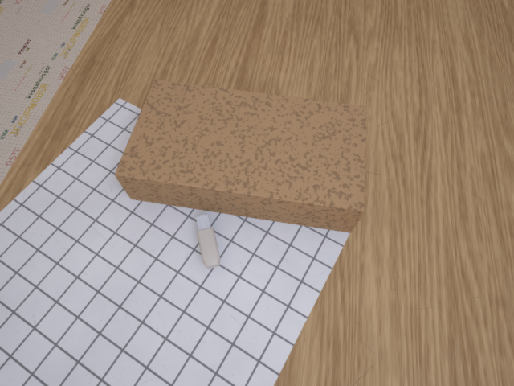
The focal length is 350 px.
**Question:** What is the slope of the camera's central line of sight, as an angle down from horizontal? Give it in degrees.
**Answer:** 62 deg

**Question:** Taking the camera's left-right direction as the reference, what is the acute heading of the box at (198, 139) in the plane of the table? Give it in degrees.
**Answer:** 9 deg

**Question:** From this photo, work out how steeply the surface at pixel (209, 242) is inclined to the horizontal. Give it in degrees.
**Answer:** 1 deg

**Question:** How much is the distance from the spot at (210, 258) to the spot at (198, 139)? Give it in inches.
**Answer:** 4 inches

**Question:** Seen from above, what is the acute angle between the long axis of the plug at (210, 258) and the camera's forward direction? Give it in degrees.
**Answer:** 16 deg

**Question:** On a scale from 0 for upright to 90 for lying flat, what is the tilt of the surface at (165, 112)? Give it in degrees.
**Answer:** 90 deg

